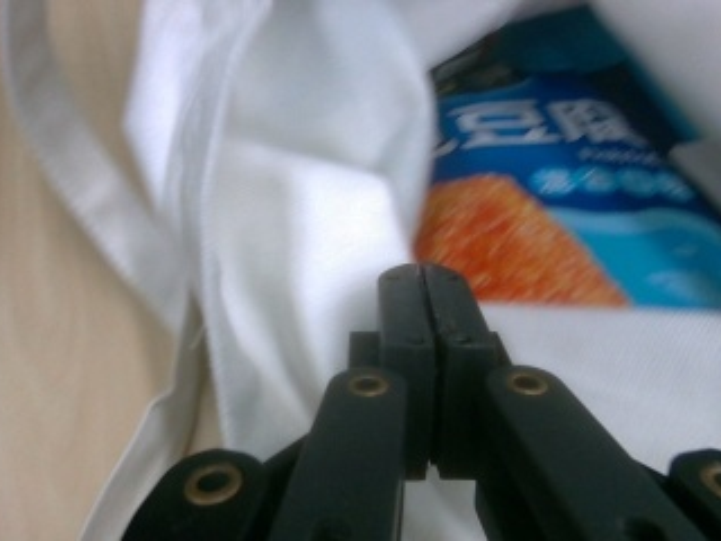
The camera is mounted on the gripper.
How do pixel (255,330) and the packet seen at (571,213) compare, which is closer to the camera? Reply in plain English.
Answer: For pixel (255,330) versus the packet seen at (571,213), closer to the camera is pixel (255,330).
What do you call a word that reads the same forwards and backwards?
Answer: It is called a palindrome, such as "level".
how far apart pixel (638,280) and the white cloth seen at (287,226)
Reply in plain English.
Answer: The distance from pixel (638,280) to the white cloth seen at (287,226) is 100 mm.
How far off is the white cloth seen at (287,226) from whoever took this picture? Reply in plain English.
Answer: The image puts the white cloth seen at (287,226) at a depth of 136 mm.
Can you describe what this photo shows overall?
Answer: A black gripper with closed jaws points at a white fabric bag lying on a light, wood-like surface. A blue packet with white lettering and an orange-brown food picture sits at the bag's opening. The background is slightly blurry.
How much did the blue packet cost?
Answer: I can't tell what it cost, because the photo shows no price.
